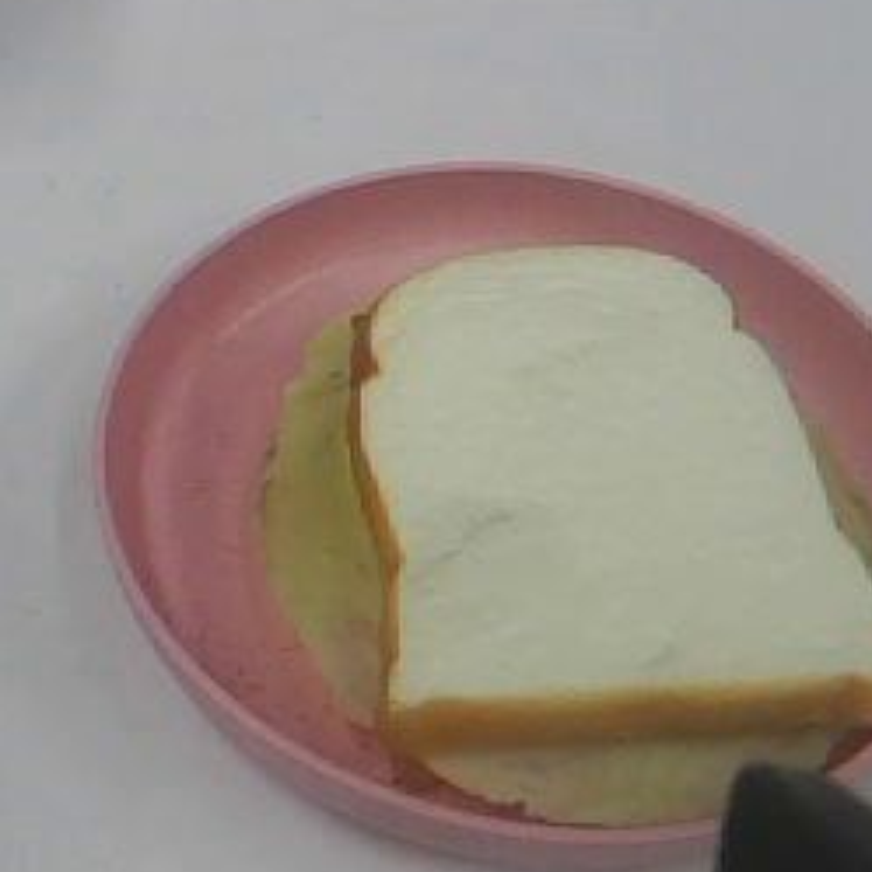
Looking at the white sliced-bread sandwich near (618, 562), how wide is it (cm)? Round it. That'd be about 10cm.
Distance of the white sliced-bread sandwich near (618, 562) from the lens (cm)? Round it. Approximately 37cm.
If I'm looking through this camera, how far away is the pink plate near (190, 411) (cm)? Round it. 45cm.
